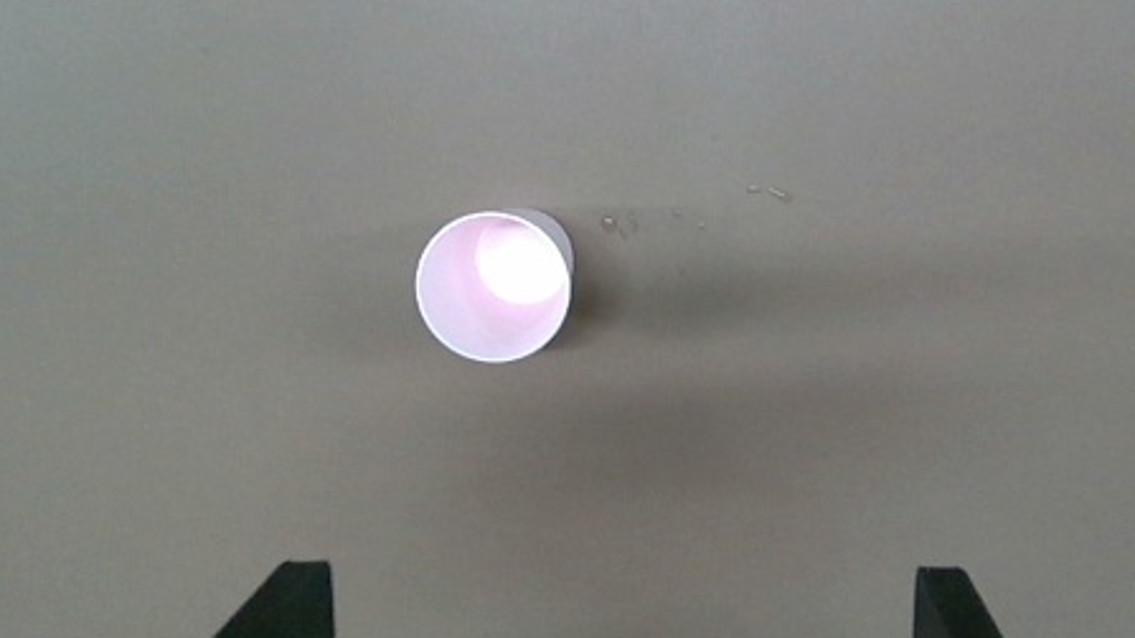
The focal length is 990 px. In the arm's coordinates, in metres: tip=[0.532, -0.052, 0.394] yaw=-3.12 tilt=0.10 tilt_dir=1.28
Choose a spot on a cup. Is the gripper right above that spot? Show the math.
Cup: pixel (493, 270)
Spot straight below the gripper: (693, 198)
Gap right in the picture: about -0.115 m
Gap up in the picture: about -0.038 m
Picture right, in the arm's axes = (cos(yaw), sin(yaw)) = (cos(-3.12), sin(-3.12)) = (-1.000, -0.022)
Picture up, in the arm's axes = (-sin(yaw), cos(yaw)) = (0.022, -1.000)
Move = gap right * picture right + gap up * picture up = -0.115 * (-1.000, -0.022) + (-0.038) * (0.022, -1.000) = (0.114, 0.041) m
New position = tip + move = (0.532, -0.052) + (0.114, 0.041) = (0.646, -0.011) m
Length of the move = sqrt(0.114^2 + 0.041^2) = 0.121 m
Lined up (within 0.02 m)? 0.121 >= 0.02, so no
